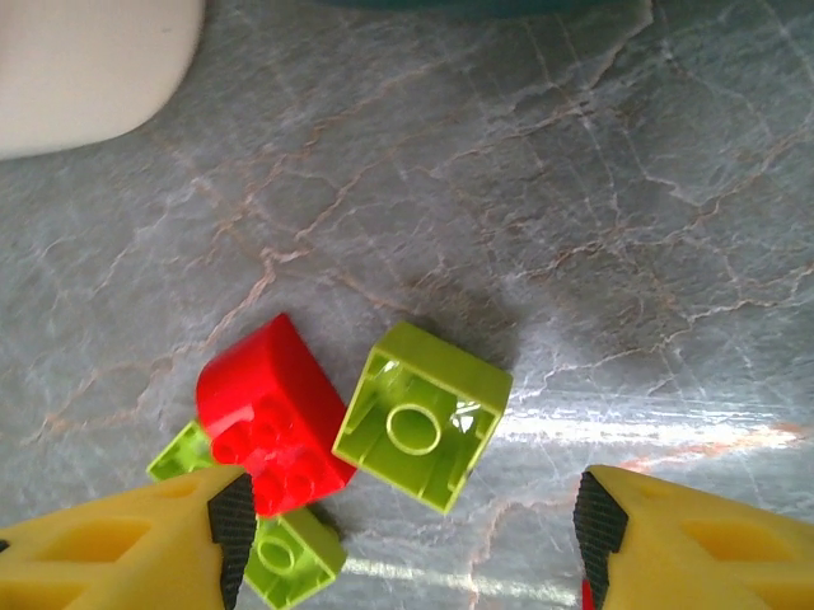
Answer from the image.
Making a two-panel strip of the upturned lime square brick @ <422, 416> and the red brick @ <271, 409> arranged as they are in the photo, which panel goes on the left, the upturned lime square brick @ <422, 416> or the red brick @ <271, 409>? the red brick
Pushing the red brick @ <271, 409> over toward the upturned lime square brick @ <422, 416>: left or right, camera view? right
